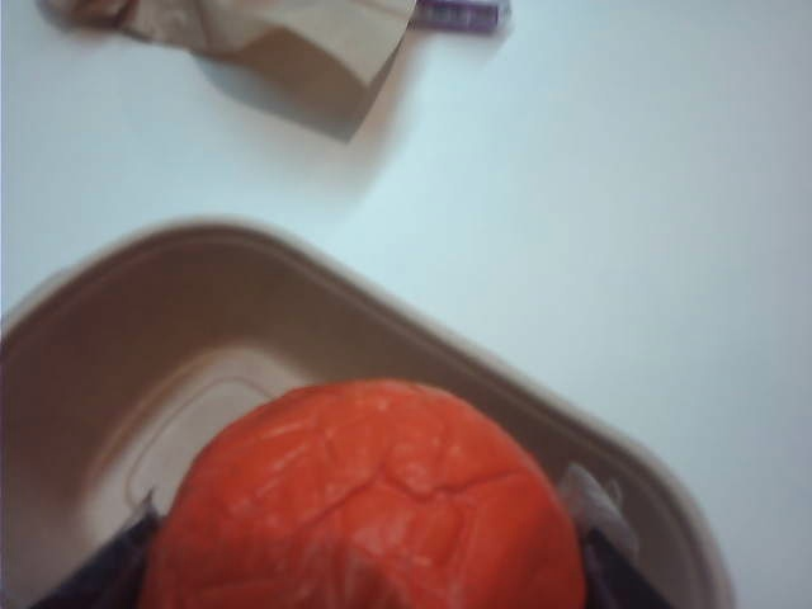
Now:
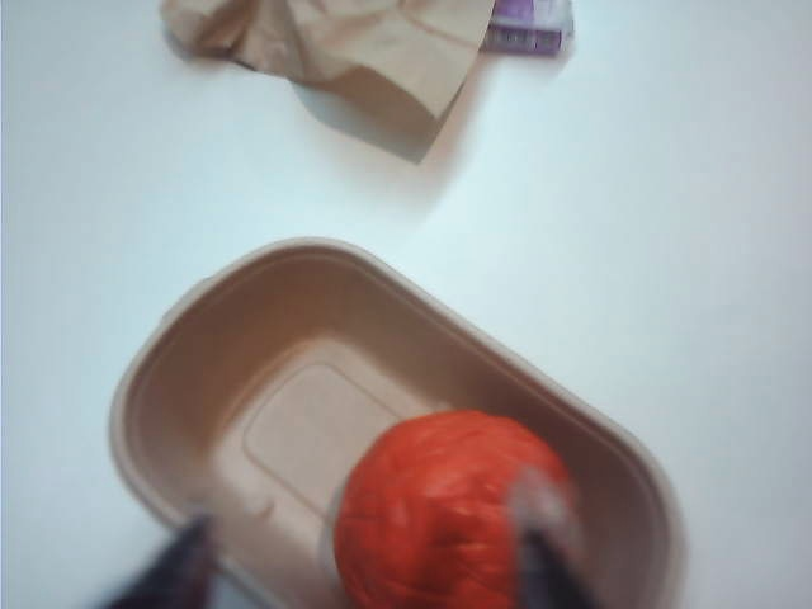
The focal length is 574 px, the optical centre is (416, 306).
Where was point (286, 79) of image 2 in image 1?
[186, 51]
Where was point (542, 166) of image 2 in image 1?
[487, 148]
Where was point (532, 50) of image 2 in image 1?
[467, 26]
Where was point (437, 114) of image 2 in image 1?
[366, 81]
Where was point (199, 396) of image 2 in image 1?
[62, 429]
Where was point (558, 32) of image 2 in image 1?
[495, 7]
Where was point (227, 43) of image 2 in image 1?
[113, 10]
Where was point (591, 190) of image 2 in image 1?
[543, 173]
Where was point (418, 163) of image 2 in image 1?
[346, 141]
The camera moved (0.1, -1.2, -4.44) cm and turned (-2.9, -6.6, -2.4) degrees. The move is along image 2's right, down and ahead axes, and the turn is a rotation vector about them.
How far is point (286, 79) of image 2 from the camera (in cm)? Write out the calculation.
In image 1: (186, 51)
Lens distortion: small
Without the rotation = (186, 51) rotated by (2.9, 6.6, 2.4) degrees = (266, 18)
Parallax in y = 18 − 79 = -61 px
Pixels from centre = 18 − 306 = -288 px
Depth = (focal length × move down − pixels from centre × move ahead) / parallax = (574 × (-1.2) − (-288) × (-4.44)) / (-61) = (-688.8 − 1278.72) / (-61) = -1967.52 / (-61) = 32.3 cm
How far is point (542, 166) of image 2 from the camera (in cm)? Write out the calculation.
In image 1: (487, 148)
Lens distortion: small
Without the rotation = (487, 148) rotated by (2.9, 6.6, 2.4) degrees = (565, 117)
Parallax in y = 117 − 166 = -49 px
Pixels from centre = 117 − 306 = -189 px
Depth = (focal length × move down − pixels from centre × move ahead) / parallax = (574 × (-1.2) − (-189) × (-4.44)) / (-49) = (-688.8 − 839.16) / (-49) = -1527.96 / (-49) = 31.2 cm
